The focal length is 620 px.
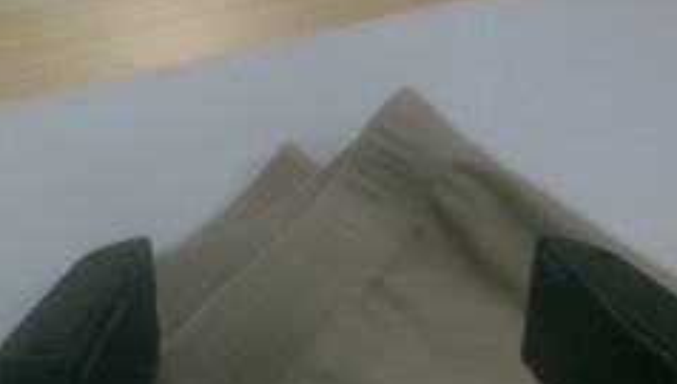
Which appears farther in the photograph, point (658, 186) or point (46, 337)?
point (658, 186)

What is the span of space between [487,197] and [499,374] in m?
0.058

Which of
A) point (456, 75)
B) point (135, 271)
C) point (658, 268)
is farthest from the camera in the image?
point (456, 75)

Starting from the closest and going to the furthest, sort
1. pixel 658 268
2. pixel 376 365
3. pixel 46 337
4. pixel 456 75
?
pixel 46 337 < pixel 376 365 < pixel 658 268 < pixel 456 75

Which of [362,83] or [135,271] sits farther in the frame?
[362,83]

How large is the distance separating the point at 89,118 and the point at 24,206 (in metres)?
0.040

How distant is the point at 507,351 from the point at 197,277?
0.087 meters

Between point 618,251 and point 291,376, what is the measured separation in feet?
0.372

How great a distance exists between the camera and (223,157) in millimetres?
200

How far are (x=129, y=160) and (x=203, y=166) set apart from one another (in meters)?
0.023

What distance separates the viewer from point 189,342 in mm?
156

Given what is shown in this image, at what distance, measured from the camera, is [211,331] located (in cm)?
15.9

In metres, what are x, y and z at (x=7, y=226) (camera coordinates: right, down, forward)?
(-0.096, 0.010, 0.170)

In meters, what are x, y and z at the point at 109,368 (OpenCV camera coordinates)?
(-0.029, 0.022, 0.074)

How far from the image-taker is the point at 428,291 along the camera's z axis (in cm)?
17.8

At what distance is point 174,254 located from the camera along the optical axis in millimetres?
173

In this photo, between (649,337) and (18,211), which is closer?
(649,337)

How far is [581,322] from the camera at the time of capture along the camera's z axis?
3.40 inches

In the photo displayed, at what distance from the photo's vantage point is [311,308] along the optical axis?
167mm

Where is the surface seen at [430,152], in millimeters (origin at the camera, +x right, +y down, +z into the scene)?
(30, -13, 209)

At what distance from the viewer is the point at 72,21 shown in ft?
0.876

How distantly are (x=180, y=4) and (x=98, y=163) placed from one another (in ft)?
0.405

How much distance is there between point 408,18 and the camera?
266 millimetres
